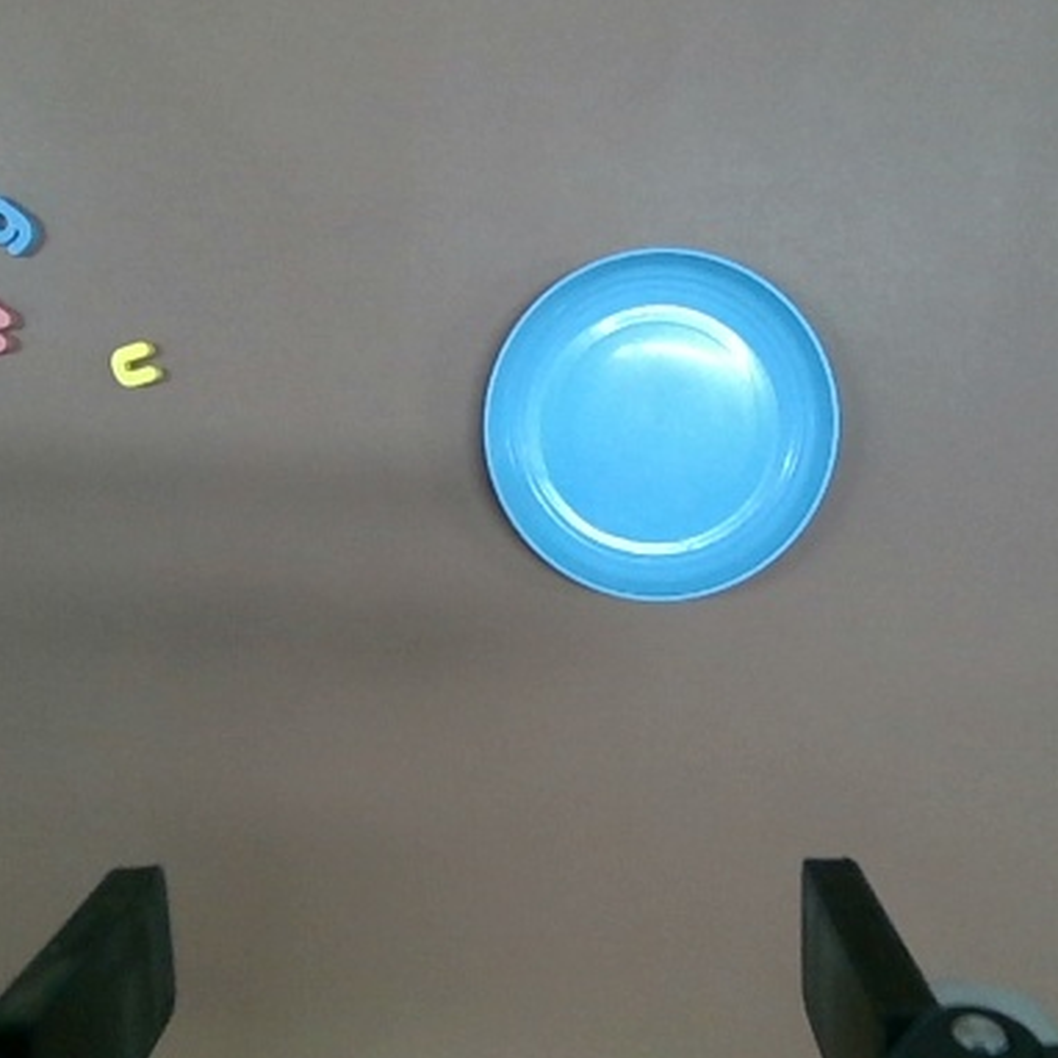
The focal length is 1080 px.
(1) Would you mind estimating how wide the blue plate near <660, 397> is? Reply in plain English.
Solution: It's about 19.6 centimetres across.
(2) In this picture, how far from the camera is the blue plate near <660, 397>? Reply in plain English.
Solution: That's 61.2 centimetres.
